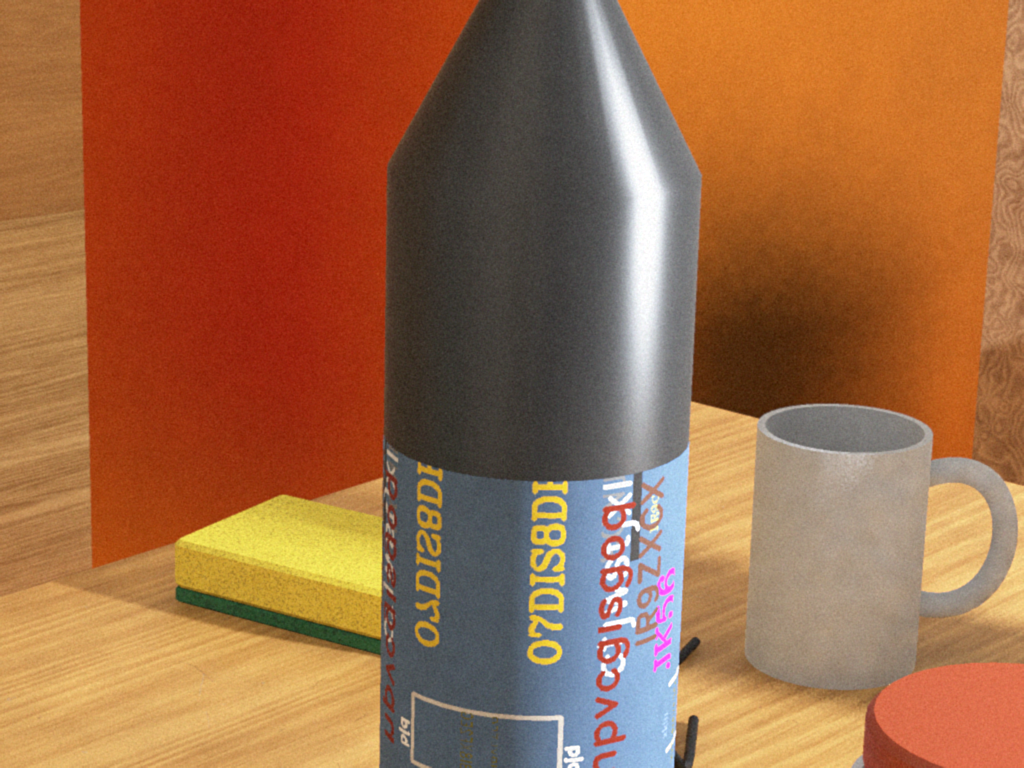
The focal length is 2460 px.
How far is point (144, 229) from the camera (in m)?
2.200
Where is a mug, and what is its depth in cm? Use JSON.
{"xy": [853, 544], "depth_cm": 91.5}
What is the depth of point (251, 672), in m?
0.932
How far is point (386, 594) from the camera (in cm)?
70.9
